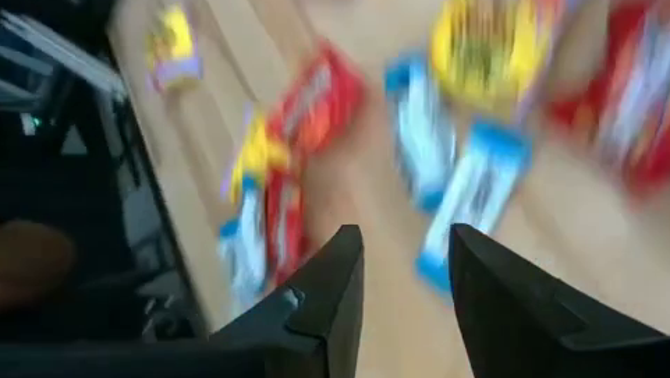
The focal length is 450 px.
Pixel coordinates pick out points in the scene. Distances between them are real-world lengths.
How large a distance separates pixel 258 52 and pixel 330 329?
35.0 cm

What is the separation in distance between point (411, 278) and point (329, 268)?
7.99 inches

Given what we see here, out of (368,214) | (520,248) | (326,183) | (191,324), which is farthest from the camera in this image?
(191,324)

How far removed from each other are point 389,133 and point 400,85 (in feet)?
0.12

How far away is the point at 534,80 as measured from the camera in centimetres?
20.8

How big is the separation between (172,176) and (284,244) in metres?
0.22

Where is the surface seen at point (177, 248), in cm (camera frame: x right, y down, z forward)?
(-16.1, 6.1, 48.6)

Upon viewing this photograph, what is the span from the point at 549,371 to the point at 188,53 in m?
0.45

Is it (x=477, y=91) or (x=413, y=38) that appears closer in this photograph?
(x=477, y=91)

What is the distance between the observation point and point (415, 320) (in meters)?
0.27

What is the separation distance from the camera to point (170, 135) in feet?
1.62

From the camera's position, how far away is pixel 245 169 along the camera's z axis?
1.235 ft

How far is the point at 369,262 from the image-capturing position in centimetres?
29.8

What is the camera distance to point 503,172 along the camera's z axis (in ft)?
0.72

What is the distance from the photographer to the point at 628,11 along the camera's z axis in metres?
0.18

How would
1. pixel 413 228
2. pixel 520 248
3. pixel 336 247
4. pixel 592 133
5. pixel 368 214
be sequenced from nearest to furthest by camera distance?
pixel 336 247 < pixel 592 133 < pixel 520 248 < pixel 413 228 < pixel 368 214

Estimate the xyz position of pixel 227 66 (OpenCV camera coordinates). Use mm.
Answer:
(-96, -110, 414)

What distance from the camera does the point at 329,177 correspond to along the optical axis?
1.061 feet

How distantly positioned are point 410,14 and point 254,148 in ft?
0.54

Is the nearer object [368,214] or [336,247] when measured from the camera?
[336,247]

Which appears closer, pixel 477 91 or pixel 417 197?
pixel 477 91

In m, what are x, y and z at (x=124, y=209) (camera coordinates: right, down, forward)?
(-0.256, 0.025, 0.579)

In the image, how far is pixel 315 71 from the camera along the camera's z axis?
0.33 m
